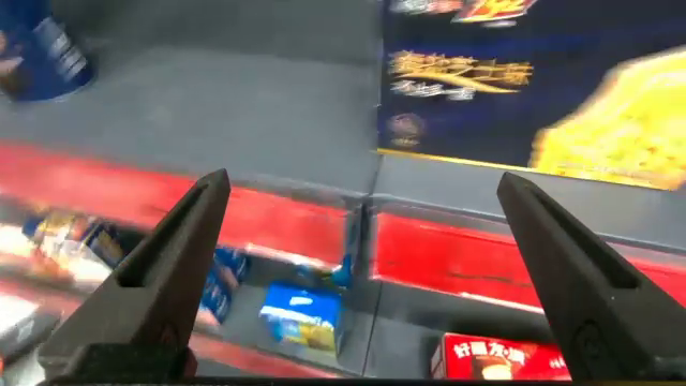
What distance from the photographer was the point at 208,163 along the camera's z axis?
0.692ft

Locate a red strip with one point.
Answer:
(450, 257)

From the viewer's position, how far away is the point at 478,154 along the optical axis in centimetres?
19.5

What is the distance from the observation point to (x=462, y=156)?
0.198 meters

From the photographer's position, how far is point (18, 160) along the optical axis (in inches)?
9.34

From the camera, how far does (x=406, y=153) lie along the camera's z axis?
20.6cm

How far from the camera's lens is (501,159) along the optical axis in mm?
194

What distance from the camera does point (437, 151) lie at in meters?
0.200
